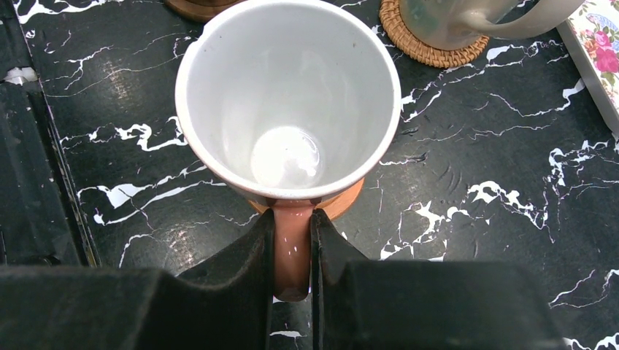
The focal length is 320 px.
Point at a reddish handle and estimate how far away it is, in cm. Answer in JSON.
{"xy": [293, 211], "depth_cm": 12.4}
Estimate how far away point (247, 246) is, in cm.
9.6
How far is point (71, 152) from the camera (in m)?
0.206
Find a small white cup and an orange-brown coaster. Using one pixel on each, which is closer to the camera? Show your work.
Small white cup: at (289, 95), depth ≈ 15.5 cm
Orange-brown coaster: at (441, 58), depth ≈ 25.3 cm
Compare the depths: 15.5 < 25.3
Closer to the camera: small white cup
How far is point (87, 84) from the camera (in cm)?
21.8
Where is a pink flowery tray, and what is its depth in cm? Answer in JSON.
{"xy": [590, 29], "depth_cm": 28.4}
